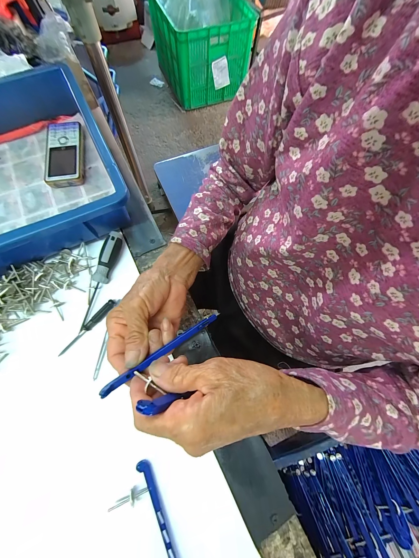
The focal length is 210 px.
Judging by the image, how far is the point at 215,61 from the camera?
1.22m

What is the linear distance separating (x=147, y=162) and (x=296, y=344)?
1.34 metres

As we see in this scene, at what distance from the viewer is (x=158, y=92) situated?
1553 millimetres

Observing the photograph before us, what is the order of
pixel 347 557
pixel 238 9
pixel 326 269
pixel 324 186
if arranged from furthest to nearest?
pixel 238 9, pixel 347 557, pixel 326 269, pixel 324 186

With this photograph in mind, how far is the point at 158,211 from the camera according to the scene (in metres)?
1.08

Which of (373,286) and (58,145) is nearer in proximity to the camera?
(373,286)

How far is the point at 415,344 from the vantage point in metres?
0.16

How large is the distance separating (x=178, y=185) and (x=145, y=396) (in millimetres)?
1038

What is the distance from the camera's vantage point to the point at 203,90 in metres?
1.37

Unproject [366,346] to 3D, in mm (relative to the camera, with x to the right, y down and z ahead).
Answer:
(165, 71, 217)

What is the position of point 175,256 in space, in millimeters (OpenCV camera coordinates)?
(-39, -27, 243)

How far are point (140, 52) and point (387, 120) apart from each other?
8.591ft

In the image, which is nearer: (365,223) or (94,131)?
(365,223)

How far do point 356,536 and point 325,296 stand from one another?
0.36 meters

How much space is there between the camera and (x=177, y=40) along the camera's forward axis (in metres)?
1.11

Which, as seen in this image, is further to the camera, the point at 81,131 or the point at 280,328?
the point at 81,131

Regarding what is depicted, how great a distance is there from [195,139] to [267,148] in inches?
53.89

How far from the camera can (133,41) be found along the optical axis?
174.6 centimetres

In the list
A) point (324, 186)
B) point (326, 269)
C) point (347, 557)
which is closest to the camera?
point (324, 186)

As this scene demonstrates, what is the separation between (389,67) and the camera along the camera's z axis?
0.11 meters

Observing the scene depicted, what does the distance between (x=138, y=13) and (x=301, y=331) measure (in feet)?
9.30

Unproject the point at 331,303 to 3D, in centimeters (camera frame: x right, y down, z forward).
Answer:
(12.0, 2.4, 20.5)

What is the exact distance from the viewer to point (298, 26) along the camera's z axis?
0.487 feet
